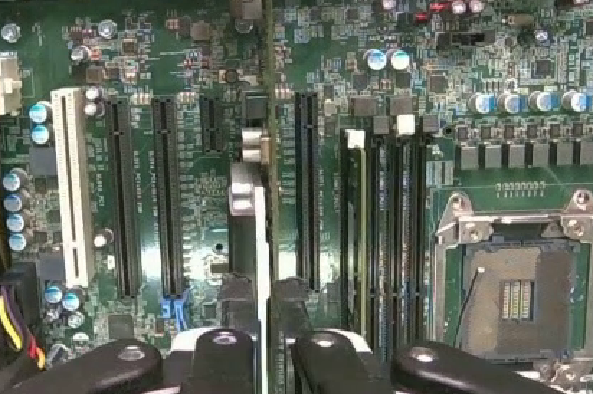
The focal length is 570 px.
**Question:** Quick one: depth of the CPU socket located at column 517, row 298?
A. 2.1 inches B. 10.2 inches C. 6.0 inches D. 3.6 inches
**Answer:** B

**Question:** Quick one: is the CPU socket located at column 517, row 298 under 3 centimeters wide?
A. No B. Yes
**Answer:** A

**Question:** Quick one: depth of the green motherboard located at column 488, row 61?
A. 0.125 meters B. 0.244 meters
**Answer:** B

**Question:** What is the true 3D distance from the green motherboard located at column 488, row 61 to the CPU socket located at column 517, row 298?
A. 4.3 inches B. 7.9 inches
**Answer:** A

